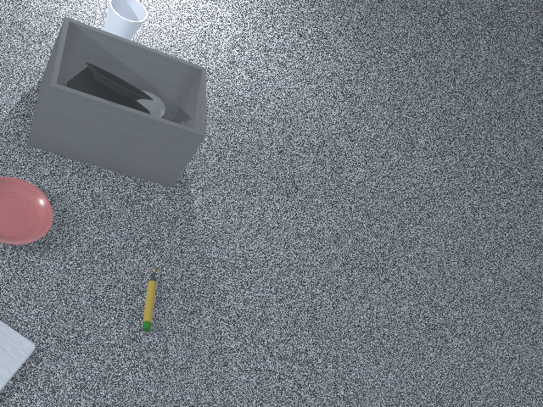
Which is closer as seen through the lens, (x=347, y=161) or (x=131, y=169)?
(x=131, y=169)

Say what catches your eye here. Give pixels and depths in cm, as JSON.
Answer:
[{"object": "marker", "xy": [149, 303], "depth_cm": 128.5}]

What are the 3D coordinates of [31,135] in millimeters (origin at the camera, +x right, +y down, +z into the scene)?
(-455, -130, 1359)

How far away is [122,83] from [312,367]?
687 mm

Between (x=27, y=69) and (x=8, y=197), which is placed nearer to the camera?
(x=8, y=197)

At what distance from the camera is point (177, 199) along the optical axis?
148.7cm

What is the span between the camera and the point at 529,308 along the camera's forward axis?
185.6cm

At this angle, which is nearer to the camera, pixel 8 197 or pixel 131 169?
pixel 8 197

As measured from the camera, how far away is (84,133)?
136.3 centimetres

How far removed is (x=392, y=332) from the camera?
1562 mm

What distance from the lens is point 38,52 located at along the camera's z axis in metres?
1.543

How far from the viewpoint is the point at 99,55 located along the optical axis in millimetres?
1458

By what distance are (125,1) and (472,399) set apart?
1186 mm

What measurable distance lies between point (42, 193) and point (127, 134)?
0.637ft

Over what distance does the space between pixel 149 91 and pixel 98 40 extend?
164 millimetres

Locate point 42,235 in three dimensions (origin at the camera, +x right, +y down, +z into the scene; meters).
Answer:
(-0.399, 0.055, 1.249)

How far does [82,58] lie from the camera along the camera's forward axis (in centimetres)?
146.1

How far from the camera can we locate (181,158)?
1.432 m
